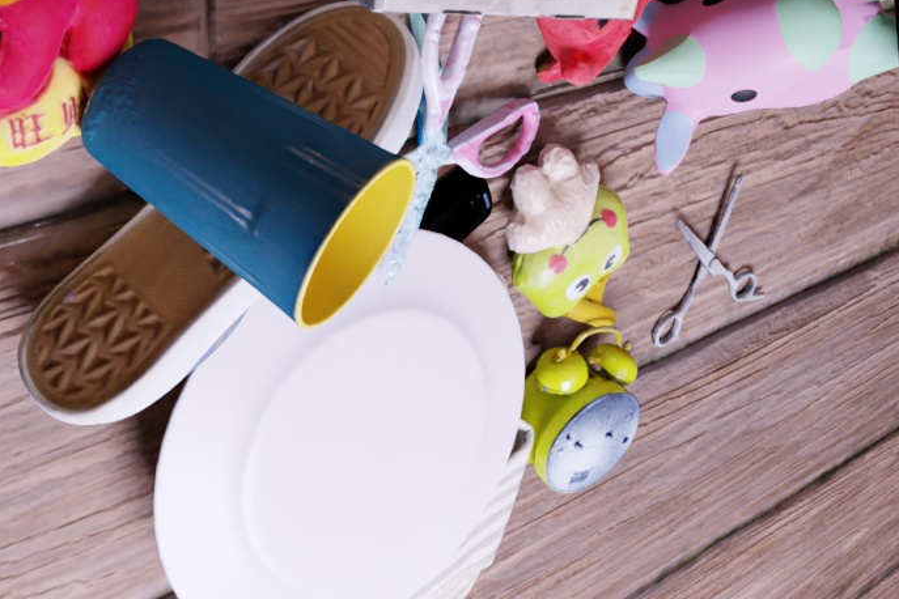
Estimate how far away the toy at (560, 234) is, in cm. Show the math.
Opposite edges: (558, 144), (558, 318)
Real span across the view ≈ 10.7 cm
Apparent span = 318 − 144 = 174 px
Focal length ≈ 1200 px
Distance = focal length × real span / apparent span = 1200 × 10.7 / 174 = 73.8 cm
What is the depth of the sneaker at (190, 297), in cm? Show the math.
Opposite edges: (397, 23), (38, 407)
Real span across the view ≈ 24.6 cm
Apparent span = √((397 − 38)² + (407 − 23)²) = 526 px
Distance = focal length × real span / apparent span = 1200 × 24.6 / 526 = 56.1 cm
